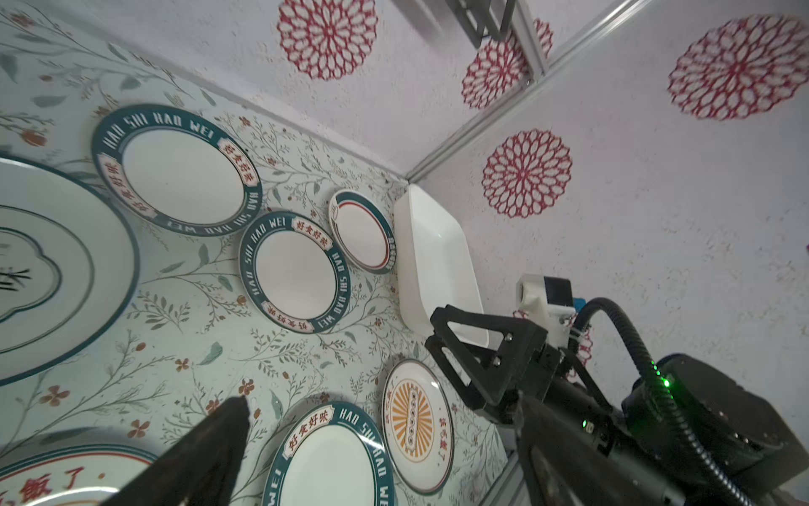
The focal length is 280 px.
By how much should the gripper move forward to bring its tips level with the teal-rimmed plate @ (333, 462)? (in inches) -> 5 inches
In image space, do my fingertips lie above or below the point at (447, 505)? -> above
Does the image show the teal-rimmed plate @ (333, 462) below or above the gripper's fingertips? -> below
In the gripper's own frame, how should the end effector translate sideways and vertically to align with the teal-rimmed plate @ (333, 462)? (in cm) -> 6 centimetres left, 29 centimetres down
